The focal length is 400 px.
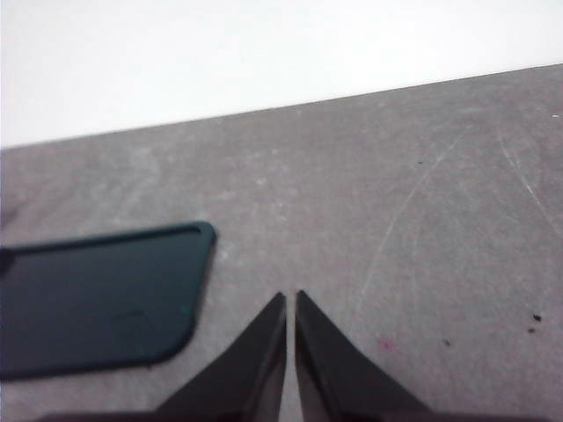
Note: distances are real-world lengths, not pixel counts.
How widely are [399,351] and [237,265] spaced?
0.154 metres

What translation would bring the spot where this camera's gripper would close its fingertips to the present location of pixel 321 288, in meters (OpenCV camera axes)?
(0.024, 0.031, 0.182)

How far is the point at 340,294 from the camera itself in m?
0.297

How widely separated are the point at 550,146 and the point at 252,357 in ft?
1.565

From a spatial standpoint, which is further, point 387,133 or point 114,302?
point 387,133

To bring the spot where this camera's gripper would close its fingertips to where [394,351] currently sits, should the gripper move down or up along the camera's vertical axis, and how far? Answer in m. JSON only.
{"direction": "down", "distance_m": 0.059}

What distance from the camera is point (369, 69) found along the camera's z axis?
0.669m

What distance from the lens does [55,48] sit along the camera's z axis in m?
0.645

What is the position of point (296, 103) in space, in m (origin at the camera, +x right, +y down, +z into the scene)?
(0.015, -0.188, 0.698)

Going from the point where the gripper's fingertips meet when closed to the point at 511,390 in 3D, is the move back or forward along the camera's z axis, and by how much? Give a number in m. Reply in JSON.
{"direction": "forward", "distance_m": 0.093}

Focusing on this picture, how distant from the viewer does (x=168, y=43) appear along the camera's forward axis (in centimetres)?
64.3

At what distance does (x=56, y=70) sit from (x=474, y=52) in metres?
0.693

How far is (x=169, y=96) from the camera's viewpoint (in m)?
0.689

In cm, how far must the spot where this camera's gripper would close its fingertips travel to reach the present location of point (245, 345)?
3.6

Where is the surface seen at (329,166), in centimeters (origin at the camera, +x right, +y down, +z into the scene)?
(5.0, -5.3, 48.3)

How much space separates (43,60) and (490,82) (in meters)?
0.732

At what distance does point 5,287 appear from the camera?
1.190 feet

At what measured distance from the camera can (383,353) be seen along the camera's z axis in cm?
24.8

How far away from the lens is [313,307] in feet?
0.359

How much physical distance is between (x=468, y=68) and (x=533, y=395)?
596 millimetres

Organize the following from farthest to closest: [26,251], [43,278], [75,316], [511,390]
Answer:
[26,251], [43,278], [75,316], [511,390]

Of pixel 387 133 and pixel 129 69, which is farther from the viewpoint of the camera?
pixel 129 69

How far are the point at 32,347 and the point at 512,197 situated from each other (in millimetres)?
420

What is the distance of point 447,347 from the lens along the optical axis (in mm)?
246

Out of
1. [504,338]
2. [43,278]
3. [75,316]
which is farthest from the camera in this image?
[43,278]

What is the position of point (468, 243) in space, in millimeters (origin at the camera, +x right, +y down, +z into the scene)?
(146, 28, 324)

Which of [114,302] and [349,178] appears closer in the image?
[114,302]
